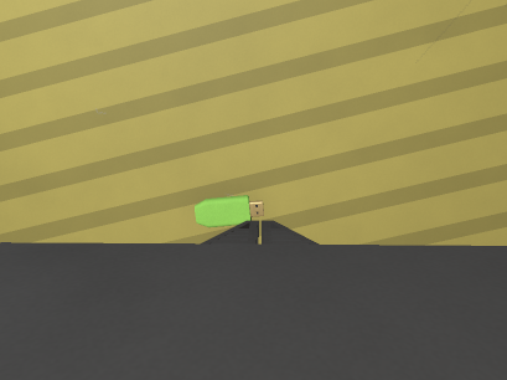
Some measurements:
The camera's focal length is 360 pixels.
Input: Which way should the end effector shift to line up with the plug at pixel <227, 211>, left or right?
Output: left
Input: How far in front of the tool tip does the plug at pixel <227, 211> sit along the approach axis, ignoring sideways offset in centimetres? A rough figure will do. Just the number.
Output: 2
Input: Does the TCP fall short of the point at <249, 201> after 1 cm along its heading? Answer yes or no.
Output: Yes.
